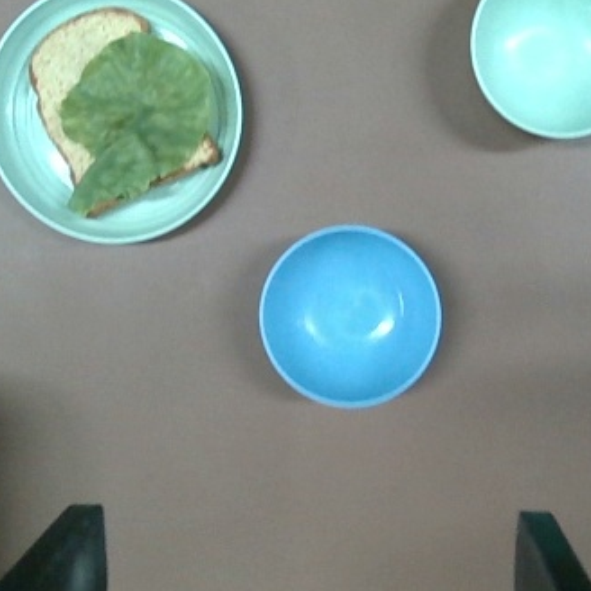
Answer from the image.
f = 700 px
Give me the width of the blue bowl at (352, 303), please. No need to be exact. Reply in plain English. I'd put it at 14 cm.
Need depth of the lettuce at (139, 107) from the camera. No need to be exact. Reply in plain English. 53 cm or so.
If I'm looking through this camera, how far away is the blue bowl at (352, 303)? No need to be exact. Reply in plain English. About 57 cm from the camera.
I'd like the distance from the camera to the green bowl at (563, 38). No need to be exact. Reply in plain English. Somewhere near 55 cm.
